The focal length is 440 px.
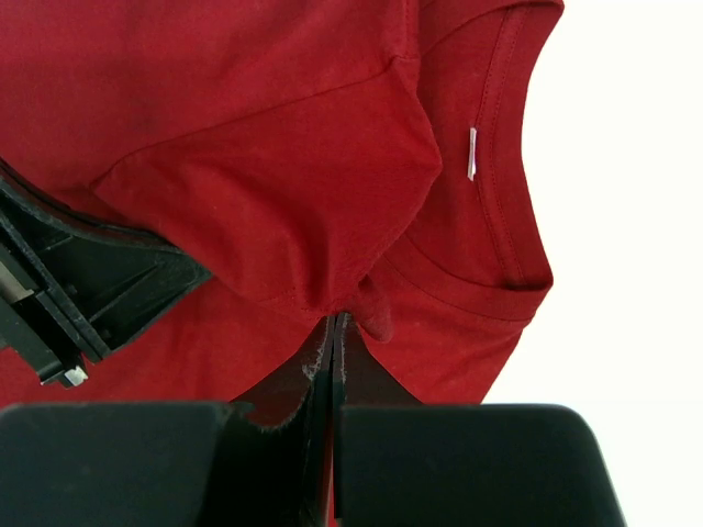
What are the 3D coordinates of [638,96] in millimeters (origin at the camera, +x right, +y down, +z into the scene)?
(151, -91, 228)

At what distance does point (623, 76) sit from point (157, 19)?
25.1 cm

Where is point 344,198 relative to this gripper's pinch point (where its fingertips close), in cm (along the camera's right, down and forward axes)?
(0.0, -5.6, 8.4)

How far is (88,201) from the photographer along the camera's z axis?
0.261 metres

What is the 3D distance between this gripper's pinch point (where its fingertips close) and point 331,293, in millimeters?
76

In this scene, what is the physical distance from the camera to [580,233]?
0.814ft

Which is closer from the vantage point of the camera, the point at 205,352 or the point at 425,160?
the point at 425,160

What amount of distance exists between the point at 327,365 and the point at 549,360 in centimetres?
21.6

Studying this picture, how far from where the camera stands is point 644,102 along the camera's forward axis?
228 millimetres

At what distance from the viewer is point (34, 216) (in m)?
0.178

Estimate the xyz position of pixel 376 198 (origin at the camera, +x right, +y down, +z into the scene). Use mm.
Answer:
(12, -36, 231)

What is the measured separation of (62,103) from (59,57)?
25 millimetres

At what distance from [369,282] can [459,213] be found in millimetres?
66

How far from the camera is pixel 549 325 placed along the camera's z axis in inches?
10.38

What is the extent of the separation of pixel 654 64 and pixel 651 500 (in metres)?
0.276

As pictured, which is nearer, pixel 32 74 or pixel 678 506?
pixel 32 74

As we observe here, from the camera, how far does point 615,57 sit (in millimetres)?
224

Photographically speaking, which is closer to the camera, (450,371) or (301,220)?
(301,220)

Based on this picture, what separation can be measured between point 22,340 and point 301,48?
0.616 ft

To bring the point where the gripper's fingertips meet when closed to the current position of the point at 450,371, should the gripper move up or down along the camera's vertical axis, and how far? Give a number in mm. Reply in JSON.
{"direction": "down", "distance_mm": 46}

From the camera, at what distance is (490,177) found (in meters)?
0.240

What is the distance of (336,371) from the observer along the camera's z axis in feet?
0.310

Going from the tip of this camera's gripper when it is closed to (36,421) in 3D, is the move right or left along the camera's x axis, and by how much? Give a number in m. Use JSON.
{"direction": "left", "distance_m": 0.019}

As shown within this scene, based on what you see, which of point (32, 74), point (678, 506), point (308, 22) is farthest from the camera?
point (678, 506)

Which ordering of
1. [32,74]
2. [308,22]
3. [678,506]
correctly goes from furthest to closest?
[678,506]
[32,74]
[308,22]

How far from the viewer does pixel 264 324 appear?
10.88 inches

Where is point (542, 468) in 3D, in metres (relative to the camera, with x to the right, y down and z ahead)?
(0.013, 0.014, 0.031)
